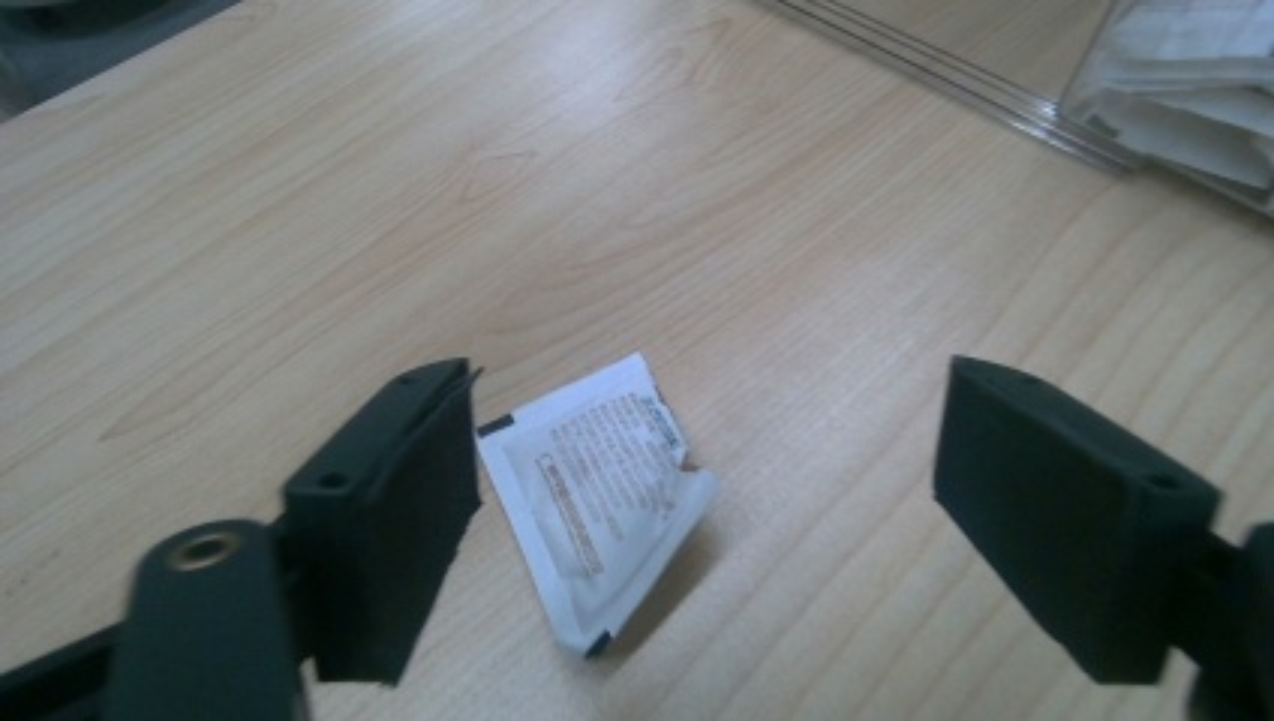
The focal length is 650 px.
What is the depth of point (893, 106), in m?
0.22
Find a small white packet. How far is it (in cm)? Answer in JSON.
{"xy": [602, 497], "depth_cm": 15.6}
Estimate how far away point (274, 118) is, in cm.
25.3
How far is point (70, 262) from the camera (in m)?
0.22
